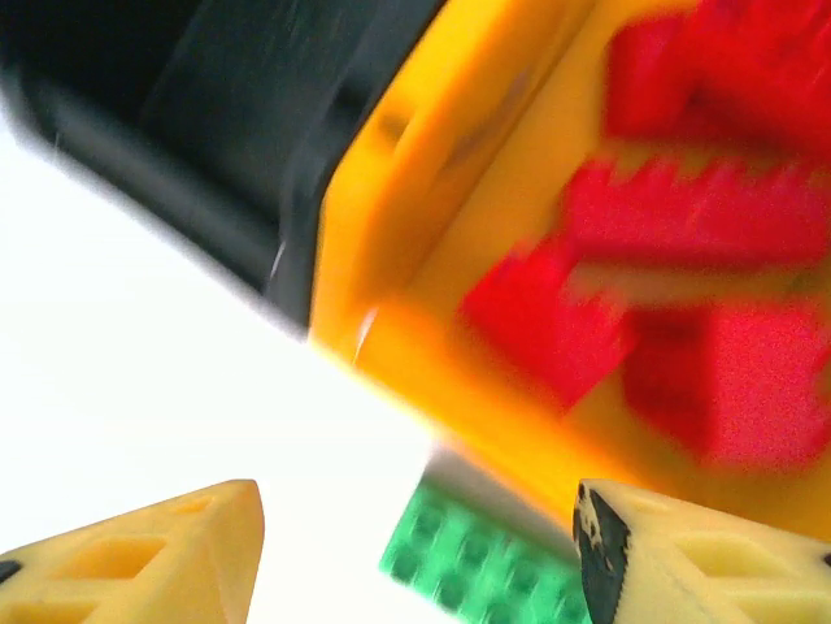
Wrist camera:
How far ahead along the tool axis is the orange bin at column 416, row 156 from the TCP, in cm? approx. 3.9 centimeters
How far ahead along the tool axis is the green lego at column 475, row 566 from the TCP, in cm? approx. 3.6 centimeters
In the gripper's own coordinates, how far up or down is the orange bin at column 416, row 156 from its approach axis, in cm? up: 5.5 centimeters
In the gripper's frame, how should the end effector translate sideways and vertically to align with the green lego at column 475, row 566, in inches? right: 0.7 inches, down: 2.5 inches
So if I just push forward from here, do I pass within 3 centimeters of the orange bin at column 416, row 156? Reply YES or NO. NO
